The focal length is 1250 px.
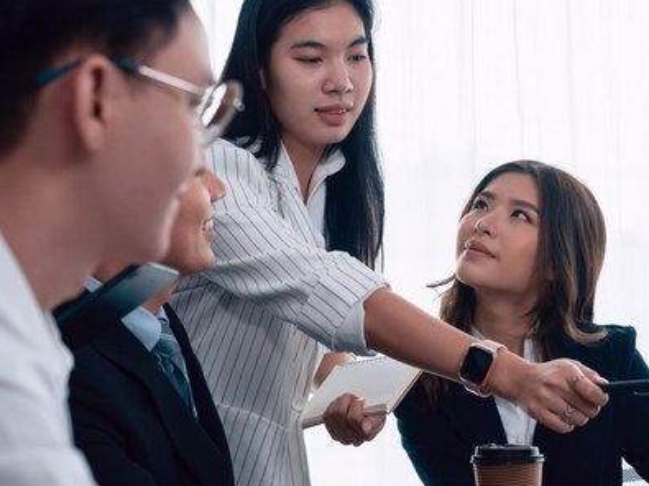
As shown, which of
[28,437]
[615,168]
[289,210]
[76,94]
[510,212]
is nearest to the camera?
[28,437]

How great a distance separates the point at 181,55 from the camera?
0.92 m

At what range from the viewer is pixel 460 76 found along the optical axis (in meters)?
4.11

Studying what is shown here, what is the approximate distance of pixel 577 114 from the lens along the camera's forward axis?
4.00m

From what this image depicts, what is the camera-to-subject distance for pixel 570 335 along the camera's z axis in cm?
246

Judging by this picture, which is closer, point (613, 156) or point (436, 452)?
point (436, 452)

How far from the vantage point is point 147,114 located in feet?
2.86

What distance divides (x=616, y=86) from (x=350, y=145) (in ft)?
6.57

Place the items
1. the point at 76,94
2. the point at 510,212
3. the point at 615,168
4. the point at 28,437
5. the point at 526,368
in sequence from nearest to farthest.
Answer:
the point at 28,437
the point at 76,94
the point at 526,368
the point at 510,212
the point at 615,168

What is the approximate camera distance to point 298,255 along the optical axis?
6.09 ft

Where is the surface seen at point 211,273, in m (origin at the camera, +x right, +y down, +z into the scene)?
(-0.17, 0.05, 1.92)

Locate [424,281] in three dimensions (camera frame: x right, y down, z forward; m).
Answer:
(0.33, 0.13, 4.09)

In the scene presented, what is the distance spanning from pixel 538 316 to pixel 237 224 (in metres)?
0.89

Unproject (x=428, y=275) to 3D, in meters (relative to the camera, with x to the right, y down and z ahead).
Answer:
(0.34, 0.11, 4.09)

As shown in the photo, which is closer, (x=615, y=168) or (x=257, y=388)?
(x=257, y=388)

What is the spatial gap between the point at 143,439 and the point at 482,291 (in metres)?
1.26

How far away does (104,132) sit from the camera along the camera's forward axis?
85 centimetres

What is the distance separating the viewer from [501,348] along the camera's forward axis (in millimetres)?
1763

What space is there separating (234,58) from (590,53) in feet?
7.17

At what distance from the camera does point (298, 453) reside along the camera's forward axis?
79.0 inches

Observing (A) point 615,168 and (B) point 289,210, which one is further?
(A) point 615,168

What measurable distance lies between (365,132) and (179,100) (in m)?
1.35

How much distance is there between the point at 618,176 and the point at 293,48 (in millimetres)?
2110
